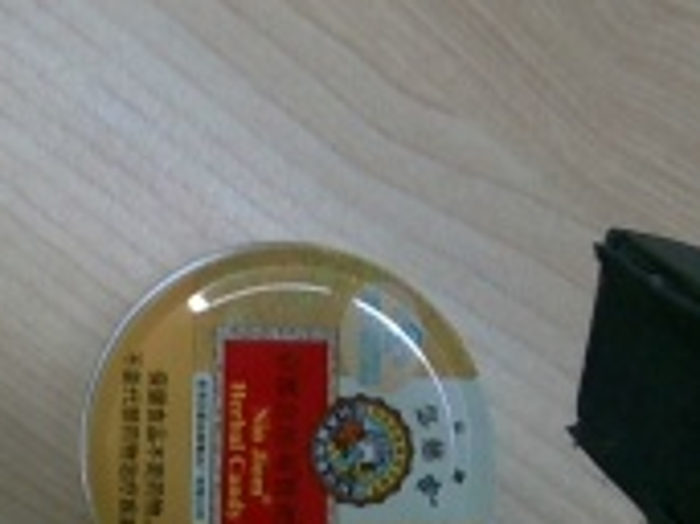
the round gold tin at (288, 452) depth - 0.15 m.
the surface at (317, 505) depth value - 0.15 m.
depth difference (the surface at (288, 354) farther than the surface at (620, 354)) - 0.05 m.
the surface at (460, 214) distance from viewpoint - 0.19 m.
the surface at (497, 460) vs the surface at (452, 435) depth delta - 0.03 m.
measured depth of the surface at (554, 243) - 0.19 m.
